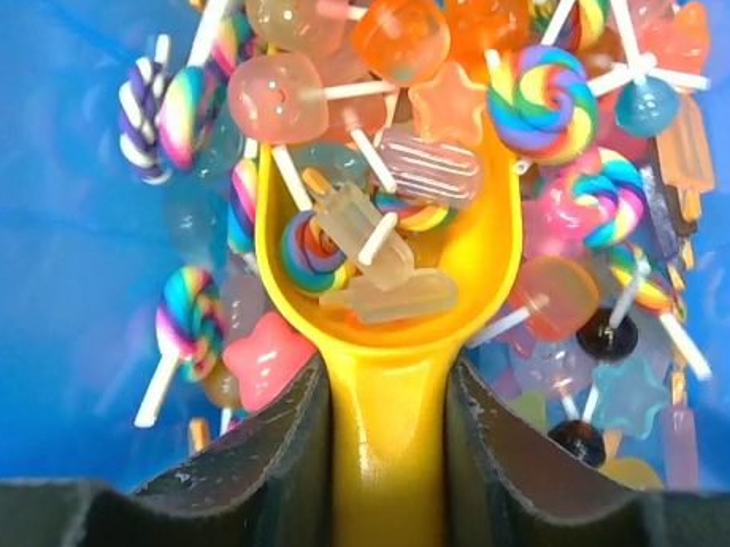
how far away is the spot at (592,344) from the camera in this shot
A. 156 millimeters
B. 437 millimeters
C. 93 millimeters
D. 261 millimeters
A

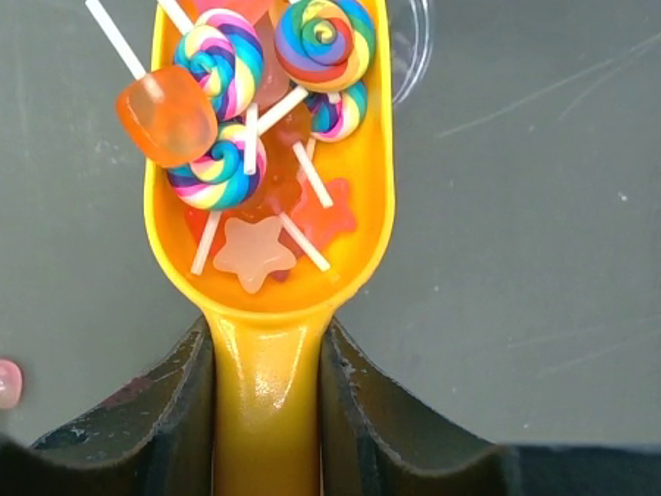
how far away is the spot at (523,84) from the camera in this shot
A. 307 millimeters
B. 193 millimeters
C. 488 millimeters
A

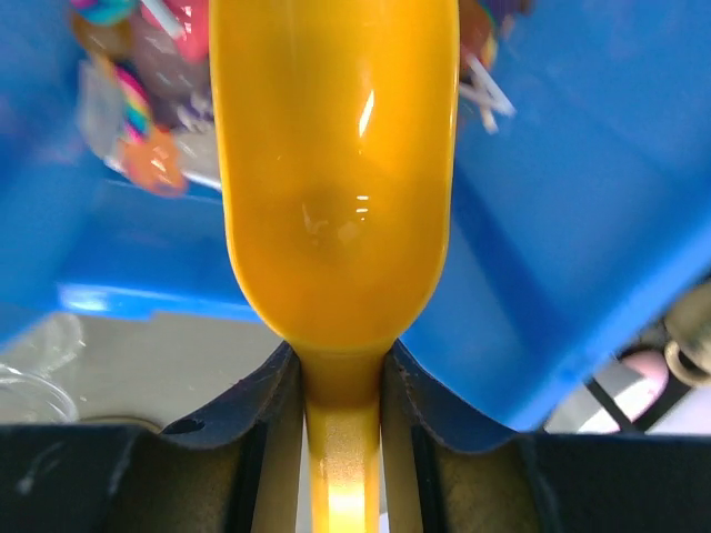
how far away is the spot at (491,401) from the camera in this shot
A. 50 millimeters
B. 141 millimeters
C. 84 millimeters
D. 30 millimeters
B

